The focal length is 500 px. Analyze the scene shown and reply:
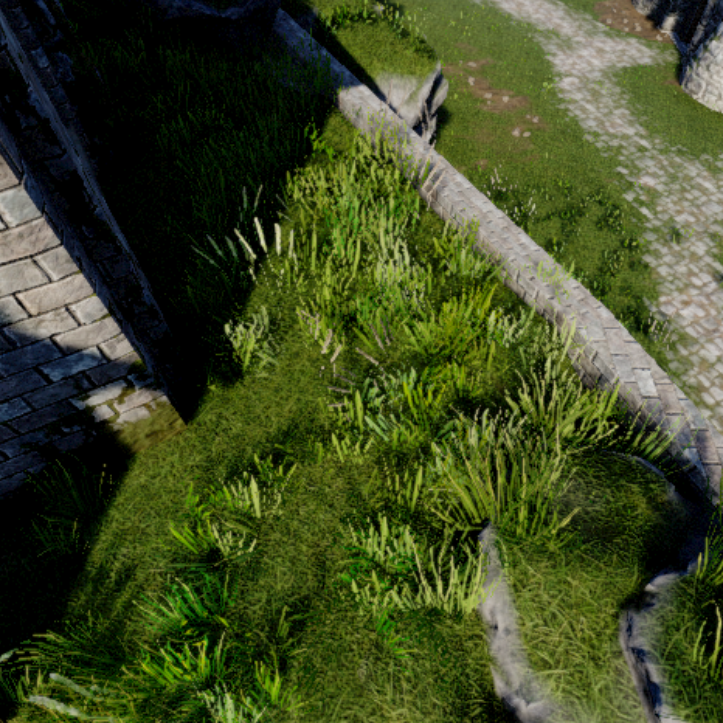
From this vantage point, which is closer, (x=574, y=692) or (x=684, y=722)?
(x=684, y=722)

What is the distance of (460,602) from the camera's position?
3547mm

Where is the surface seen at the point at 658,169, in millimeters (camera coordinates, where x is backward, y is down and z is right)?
(-15728, -6174, 9682)

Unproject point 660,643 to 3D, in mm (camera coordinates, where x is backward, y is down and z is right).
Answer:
(-2682, 1685, 1790)

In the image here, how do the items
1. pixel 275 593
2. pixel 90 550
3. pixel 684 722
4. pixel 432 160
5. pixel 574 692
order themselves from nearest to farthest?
pixel 684 722 < pixel 574 692 < pixel 275 593 < pixel 90 550 < pixel 432 160

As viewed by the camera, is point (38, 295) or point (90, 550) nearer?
point (38, 295)

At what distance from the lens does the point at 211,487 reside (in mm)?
4001

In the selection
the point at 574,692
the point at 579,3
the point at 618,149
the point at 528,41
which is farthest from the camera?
the point at 579,3

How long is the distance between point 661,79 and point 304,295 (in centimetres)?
2129

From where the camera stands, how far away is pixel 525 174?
15.8 meters

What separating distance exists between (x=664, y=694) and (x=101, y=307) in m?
4.12

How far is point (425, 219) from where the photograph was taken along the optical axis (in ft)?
22.4

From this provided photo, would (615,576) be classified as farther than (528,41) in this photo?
No

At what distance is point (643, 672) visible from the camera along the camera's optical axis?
2.67 m

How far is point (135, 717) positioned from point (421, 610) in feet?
6.55

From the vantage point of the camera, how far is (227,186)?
7103mm

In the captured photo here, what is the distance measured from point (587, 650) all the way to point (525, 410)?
2.06 metres

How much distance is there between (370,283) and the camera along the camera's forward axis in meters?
5.34

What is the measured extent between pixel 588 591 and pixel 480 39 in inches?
968

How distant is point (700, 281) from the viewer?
41.2 ft

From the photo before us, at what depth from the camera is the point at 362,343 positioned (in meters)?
5.29

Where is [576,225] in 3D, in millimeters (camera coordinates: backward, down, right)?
(-14165, -3896, 6277)

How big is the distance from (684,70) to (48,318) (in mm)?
24188
